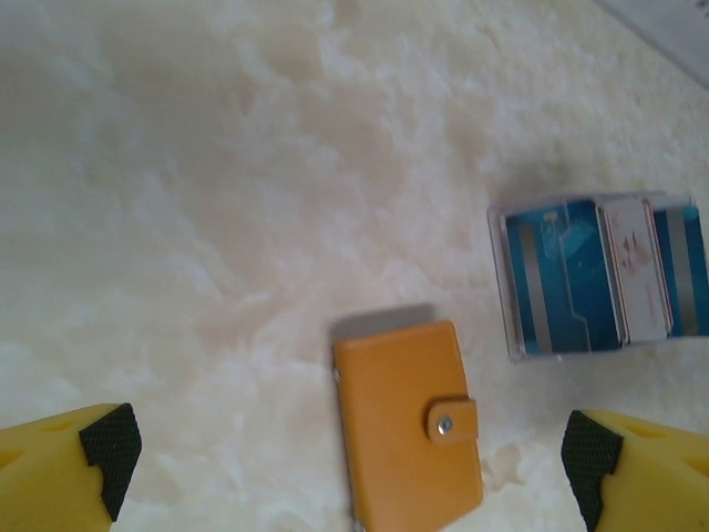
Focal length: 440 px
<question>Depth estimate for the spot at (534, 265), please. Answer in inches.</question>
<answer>11.1 inches</answer>
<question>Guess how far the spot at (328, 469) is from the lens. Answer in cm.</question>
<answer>21.2 centimetres</answer>
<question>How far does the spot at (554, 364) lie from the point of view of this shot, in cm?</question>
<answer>31.4 centimetres</answer>
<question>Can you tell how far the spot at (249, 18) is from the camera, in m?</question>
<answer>0.226 metres</answer>
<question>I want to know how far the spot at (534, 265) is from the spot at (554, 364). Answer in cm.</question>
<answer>8.3 centimetres</answer>
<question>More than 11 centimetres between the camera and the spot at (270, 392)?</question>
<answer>yes</answer>
